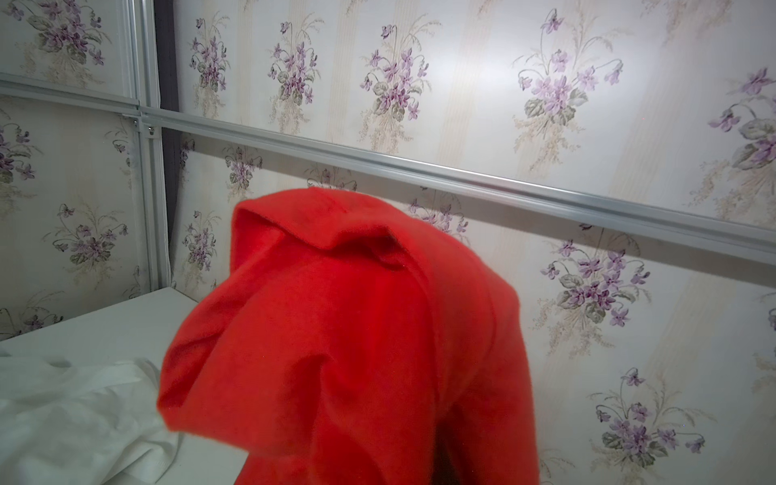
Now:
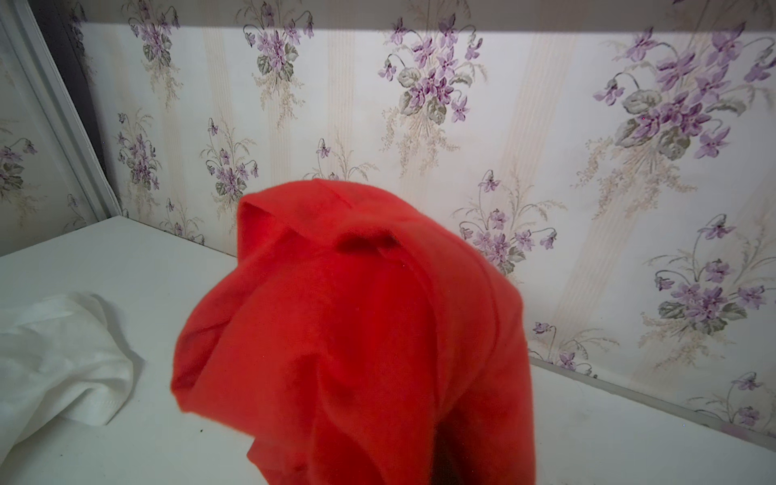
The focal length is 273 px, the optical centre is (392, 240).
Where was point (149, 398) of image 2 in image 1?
[188, 464]
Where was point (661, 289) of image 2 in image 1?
[601, 420]
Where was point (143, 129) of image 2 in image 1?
[211, 225]
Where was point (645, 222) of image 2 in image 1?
[583, 364]
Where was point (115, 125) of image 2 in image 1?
[189, 218]
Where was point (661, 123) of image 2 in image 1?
[585, 297]
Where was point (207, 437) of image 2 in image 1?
out of view
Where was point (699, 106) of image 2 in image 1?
[607, 291]
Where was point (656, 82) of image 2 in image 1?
[578, 271]
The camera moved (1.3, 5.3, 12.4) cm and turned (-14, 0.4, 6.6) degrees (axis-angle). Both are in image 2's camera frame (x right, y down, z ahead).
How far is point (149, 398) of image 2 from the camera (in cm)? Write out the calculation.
In image 1: (188, 464)
Lens distortion: small, but non-square pixels can throw off triangulation
Depth by eye ≈ 27.4 cm
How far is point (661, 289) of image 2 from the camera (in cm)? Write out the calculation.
In image 1: (601, 420)
Lens distortion: small, but non-square pixels can throw off triangulation
Depth by eye ≈ 30.2 cm
